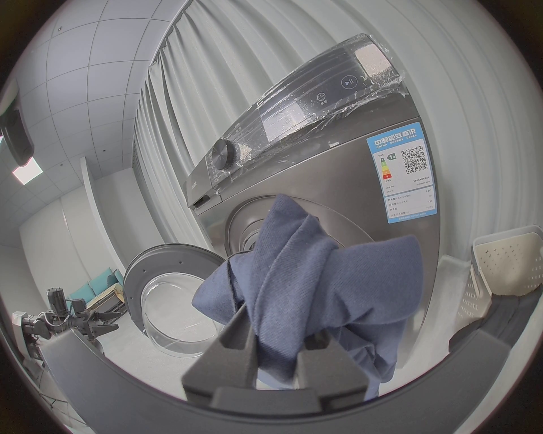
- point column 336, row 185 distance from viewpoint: 182 millimeters
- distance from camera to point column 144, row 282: 343 millimeters
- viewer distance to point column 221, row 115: 821 millimeters
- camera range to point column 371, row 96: 106 millimeters
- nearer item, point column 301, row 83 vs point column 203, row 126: point column 301, row 83
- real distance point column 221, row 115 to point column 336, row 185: 982 millimeters
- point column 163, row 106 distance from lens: 1032 millimeters
